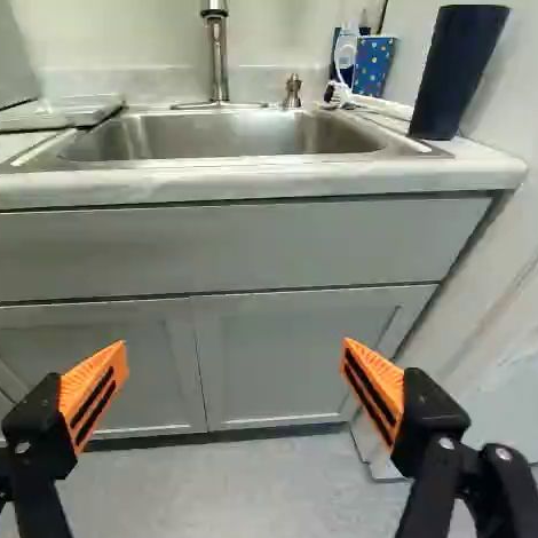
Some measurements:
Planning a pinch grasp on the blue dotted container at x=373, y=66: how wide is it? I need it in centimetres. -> 7.8 cm.
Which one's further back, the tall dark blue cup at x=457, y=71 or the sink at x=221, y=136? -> The sink.
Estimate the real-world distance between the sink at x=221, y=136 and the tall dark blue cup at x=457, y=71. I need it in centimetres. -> 50.1 cm.
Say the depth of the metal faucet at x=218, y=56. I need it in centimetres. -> 65.2 cm.
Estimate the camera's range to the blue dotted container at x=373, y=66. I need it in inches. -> 24.8 in.
